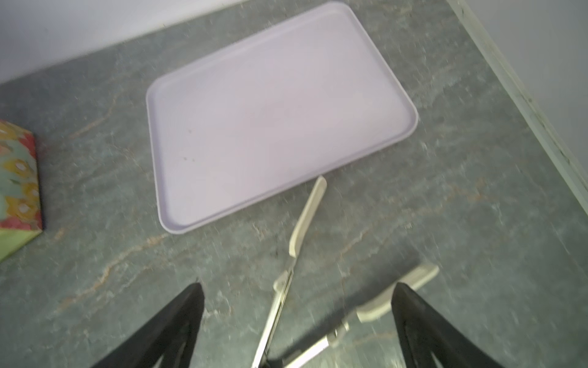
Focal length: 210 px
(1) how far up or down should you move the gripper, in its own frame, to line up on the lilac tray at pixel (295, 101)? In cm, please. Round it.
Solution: 4 centimetres up.
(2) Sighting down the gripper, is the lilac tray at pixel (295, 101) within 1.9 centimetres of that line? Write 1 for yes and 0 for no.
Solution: 0
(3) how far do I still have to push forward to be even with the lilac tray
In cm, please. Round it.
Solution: Approx. 28 centimetres.
